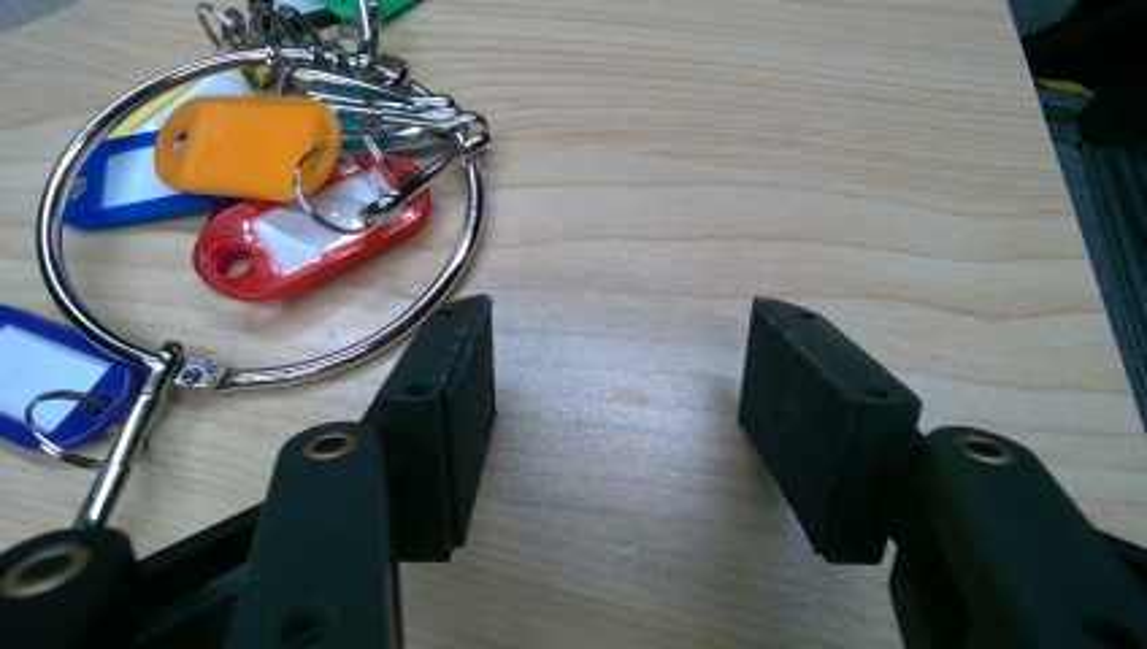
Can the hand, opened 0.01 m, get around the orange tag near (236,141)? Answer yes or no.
No.
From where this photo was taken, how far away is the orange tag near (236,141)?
~0.120 m.
